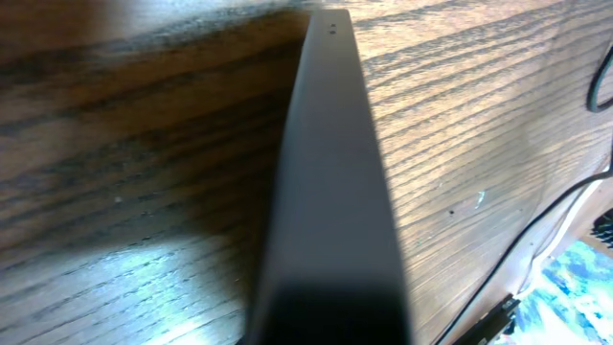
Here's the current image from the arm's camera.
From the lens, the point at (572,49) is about 16.3 centimeters away.
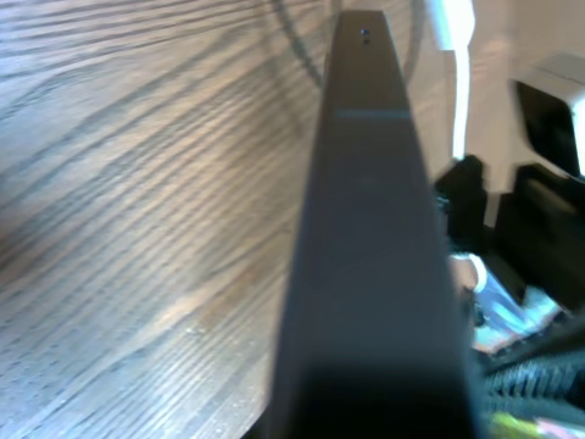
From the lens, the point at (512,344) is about 13.7 centimeters away.
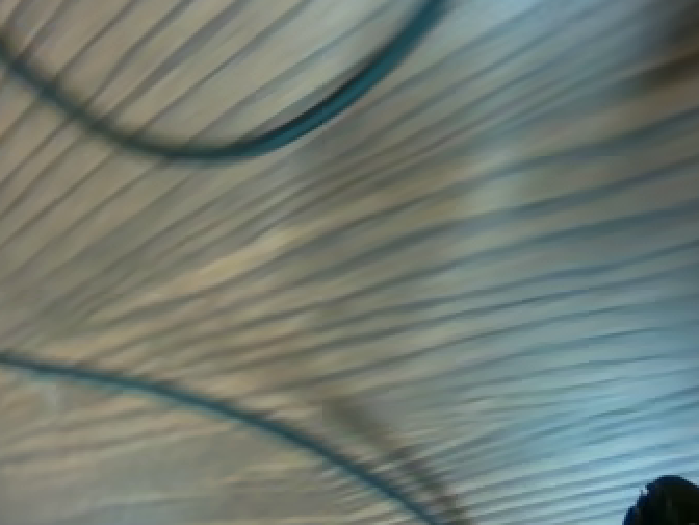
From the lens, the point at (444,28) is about 14.3 centimeters away.
